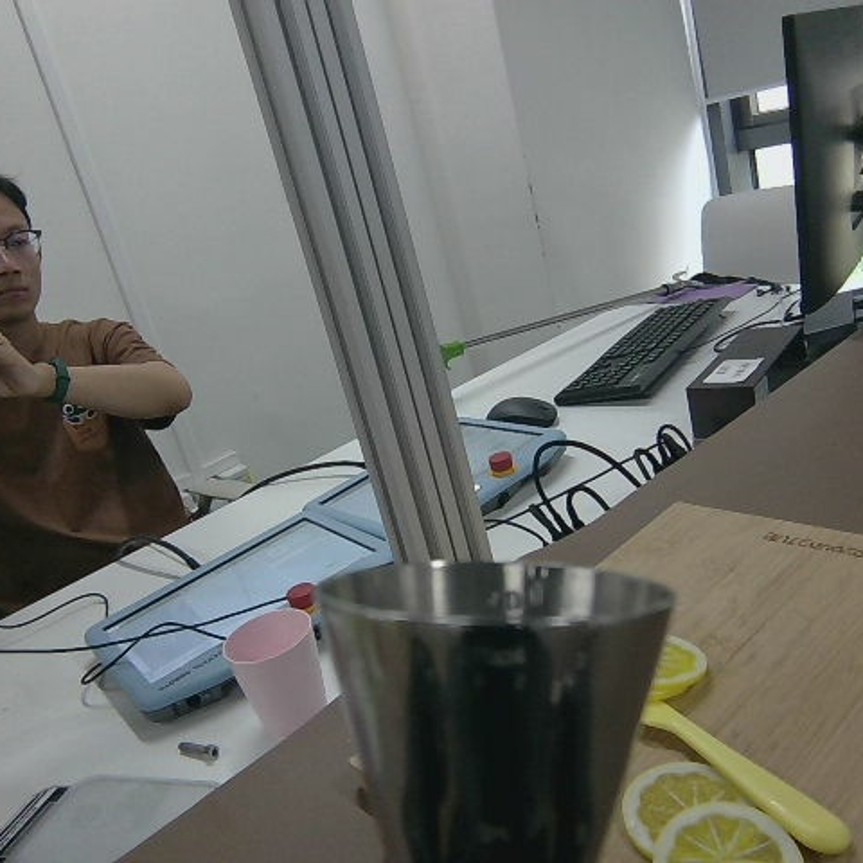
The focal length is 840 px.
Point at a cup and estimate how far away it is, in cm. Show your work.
Position in the image: (498, 678)
Opposite edges: (347, 712), (639, 712)
Span in pixels = 639 − 347 = 292 px
Real span ≈ 5.2 cm
Distance = focal length × real span / span in pixels = 840 × 5.2 / 292 = 15.0 cm
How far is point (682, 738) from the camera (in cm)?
40.3
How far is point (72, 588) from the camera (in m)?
1.100
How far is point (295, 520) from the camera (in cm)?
103.1
